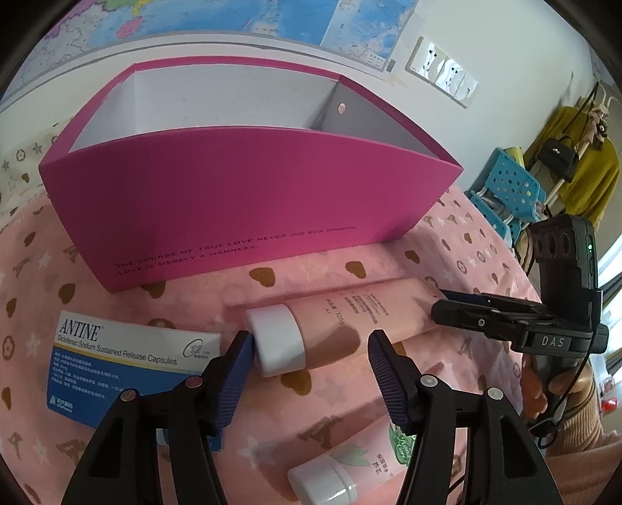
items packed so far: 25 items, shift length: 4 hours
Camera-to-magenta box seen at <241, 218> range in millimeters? Roughly 127 millimeters from the viewpoint.
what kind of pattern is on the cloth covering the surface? it's pink with a scattered print that includes brown hearts and pale stars.
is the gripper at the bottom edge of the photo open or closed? it's open
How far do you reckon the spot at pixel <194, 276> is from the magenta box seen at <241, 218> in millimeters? Straight line: 59 millimeters.
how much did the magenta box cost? can't tell, since nothing in the photo shows what it cost.
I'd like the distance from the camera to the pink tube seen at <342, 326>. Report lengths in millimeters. 130 millimeters from the camera.
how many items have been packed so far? 25 items
